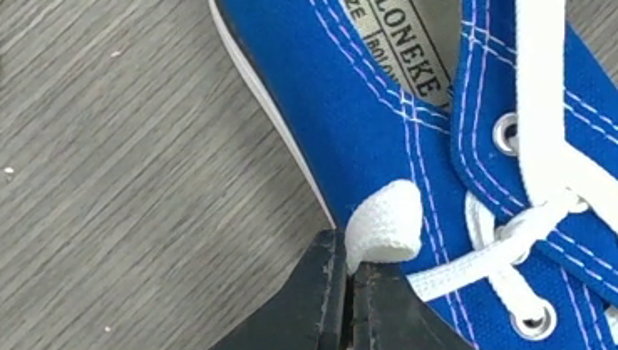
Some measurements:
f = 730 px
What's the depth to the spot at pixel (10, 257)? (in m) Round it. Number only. 0.21
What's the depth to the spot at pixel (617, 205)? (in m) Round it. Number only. 0.15
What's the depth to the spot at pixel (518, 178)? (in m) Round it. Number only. 0.15
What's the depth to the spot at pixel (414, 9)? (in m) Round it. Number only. 0.18
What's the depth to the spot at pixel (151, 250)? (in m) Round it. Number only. 0.21
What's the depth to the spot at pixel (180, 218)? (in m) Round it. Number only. 0.21
